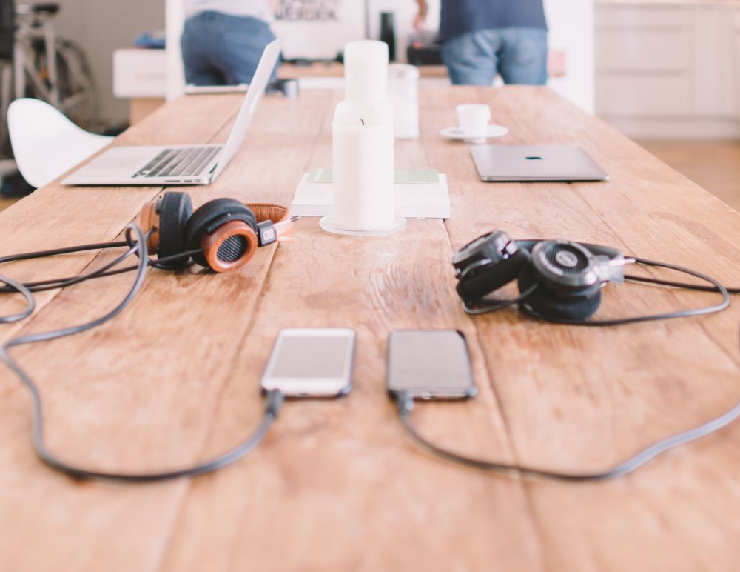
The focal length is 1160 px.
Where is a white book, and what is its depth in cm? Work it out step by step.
Pixel: (404, 199)
Edge pixels: (293, 198), (448, 199)
Span in pixels = sqrt((448 - 293)**2 + (199 - 198)**2) = 155 px
True span ~ 19.2 cm
Depth = focal length * true span / span in pixels = 1160 * 19.2 / 155 = 143.7 cm
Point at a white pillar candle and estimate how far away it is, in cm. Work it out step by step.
Pixel: (362, 167)
Edge pixels: (362, 104), (362, 229)
Span in pixels = 229 - 104 = 125 px
True span ~ 13.7 cm
Depth = focal length * true span / span in pixels = 1160 * 13.7 / 125 = 127.1 cm
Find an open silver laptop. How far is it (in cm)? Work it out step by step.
Pixel: (178, 155)
Edge pixels: (63, 183), (279, 54)
Span in pixels = sqrt((279 - 63)**2 + (183 - 54)**2) = 252 px
True span ~ 35.3 cm
Depth = focal length * true span / span in pixels = 1160 * 35.3 / 252 = 162.5 cm
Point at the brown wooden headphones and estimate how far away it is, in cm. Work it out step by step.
Pixel: (213, 230)
Edge pixels: (142, 228), (291, 231)
Span in pixels = sqrt((291 - 142)**2 + (231 - 228)**2) = 149 px
True span ~ 15.3 cm
Depth = focal length * true span / span in pixels = 1160 * 15.3 / 149 = 119.1 cm
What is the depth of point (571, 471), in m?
0.873
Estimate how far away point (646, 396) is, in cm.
96.0
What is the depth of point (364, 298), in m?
1.139
